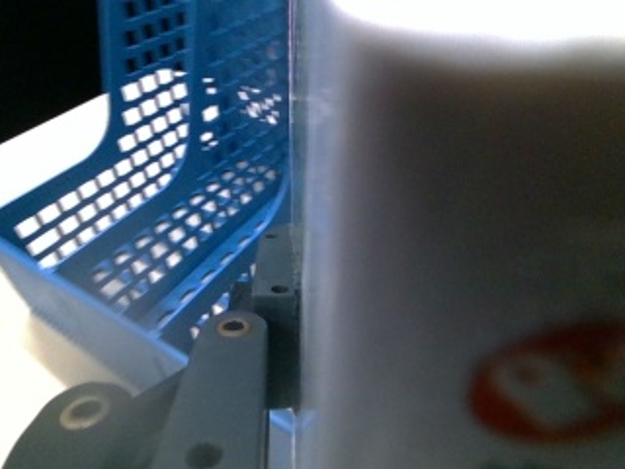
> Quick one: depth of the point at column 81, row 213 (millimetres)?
around 329 mm
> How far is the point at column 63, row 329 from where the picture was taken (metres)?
around 0.284 m
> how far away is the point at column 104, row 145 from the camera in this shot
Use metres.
around 0.324 m
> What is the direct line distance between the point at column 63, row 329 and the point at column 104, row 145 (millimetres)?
around 142 mm
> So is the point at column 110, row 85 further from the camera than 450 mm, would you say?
no
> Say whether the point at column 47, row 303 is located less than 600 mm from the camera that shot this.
yes
